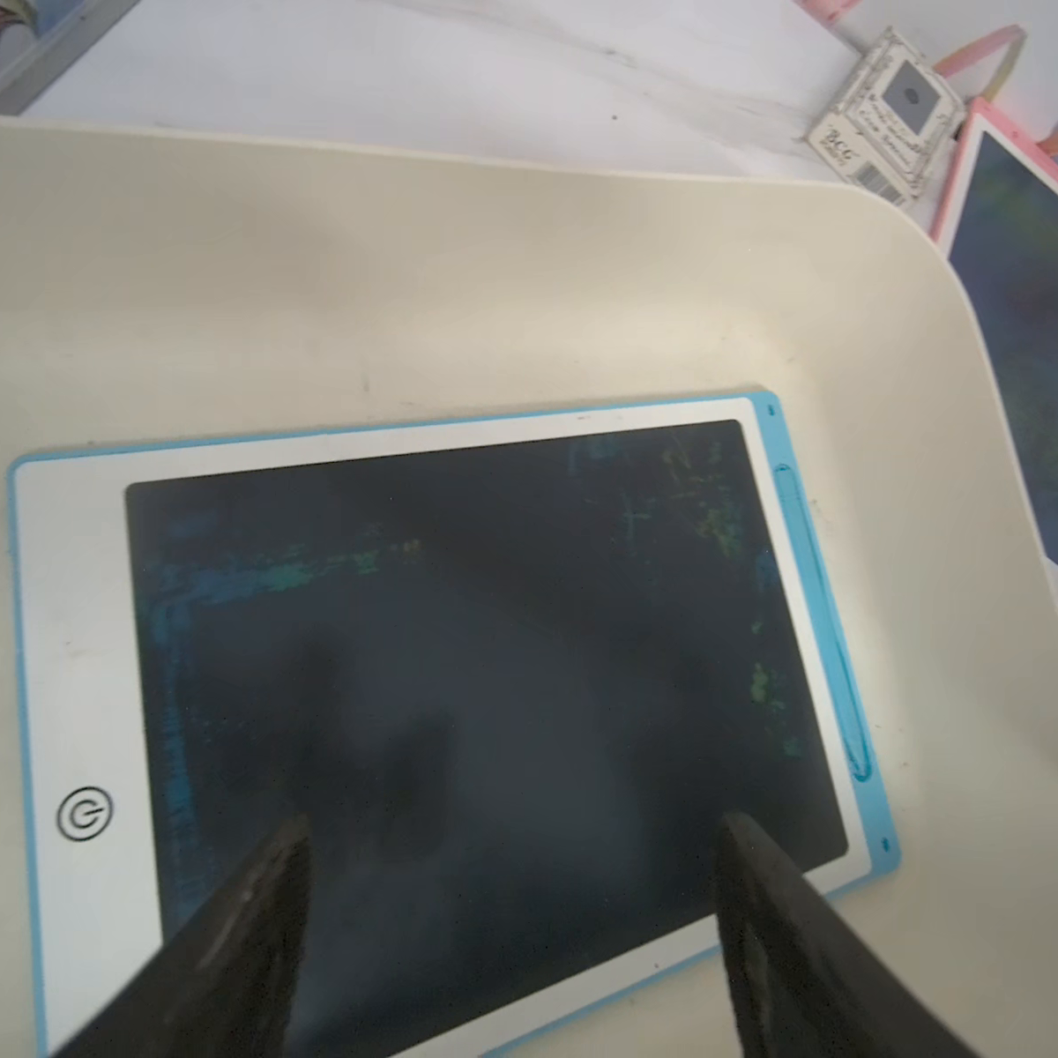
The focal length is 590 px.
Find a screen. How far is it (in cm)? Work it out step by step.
Position in the image: (476, 643)
Opposite edges: (150, 780), (811, 710)
Size in the image = √((811 - 150)² + (780 - 710)²) = 665 px
Physical size ≈ 22.6 cm
Depth = focal length × physical size / size in the image = 590 × 22.6 / 665 = 20.1 cm
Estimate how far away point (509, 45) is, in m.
0.270
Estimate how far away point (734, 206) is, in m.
0.197
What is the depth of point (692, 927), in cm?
20.5
